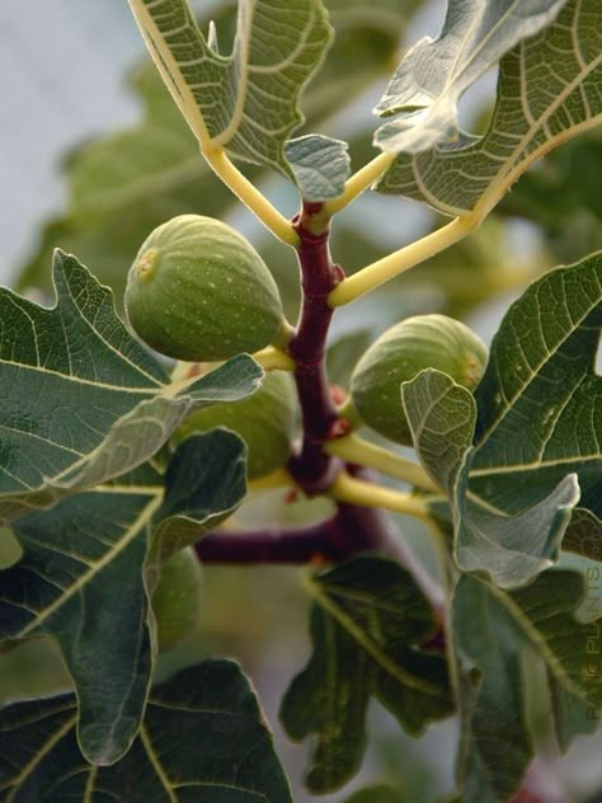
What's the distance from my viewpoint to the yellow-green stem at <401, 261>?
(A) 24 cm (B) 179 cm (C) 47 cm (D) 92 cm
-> (C)
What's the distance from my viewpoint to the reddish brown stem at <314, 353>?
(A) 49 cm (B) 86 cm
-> (A)
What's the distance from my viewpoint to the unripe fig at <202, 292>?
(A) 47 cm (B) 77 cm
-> (A)
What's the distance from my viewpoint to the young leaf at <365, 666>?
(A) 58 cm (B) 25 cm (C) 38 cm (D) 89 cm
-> (A)
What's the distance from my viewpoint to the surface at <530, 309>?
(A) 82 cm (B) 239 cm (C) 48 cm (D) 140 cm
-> (C)
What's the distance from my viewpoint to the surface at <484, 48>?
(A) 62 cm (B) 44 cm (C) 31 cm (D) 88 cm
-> (B)
